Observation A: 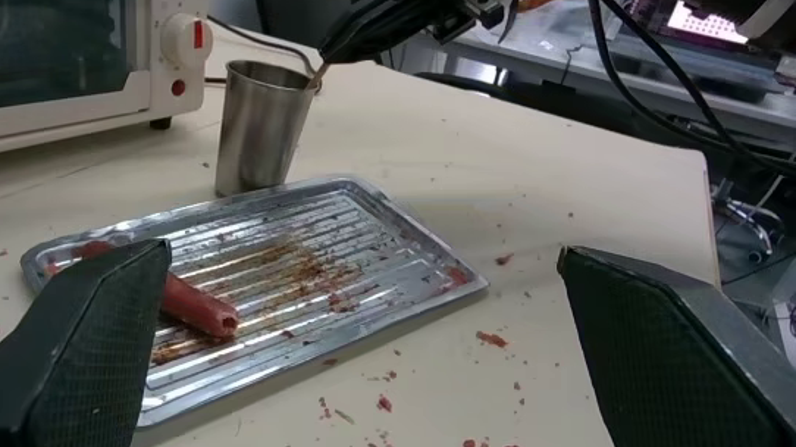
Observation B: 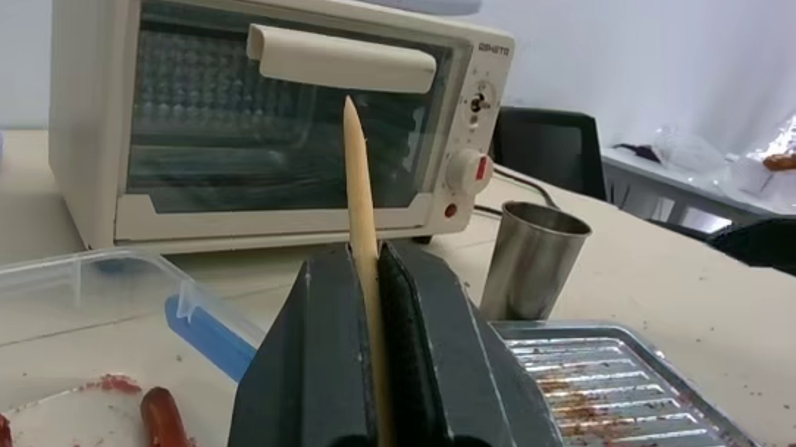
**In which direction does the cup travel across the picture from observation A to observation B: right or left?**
Right.

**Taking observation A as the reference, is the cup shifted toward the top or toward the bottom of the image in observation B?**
Toward the bottom.

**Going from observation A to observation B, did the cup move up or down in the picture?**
Down.

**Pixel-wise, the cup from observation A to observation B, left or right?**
Right.

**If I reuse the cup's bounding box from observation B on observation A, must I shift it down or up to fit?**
Up.

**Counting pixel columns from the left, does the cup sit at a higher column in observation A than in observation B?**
No.

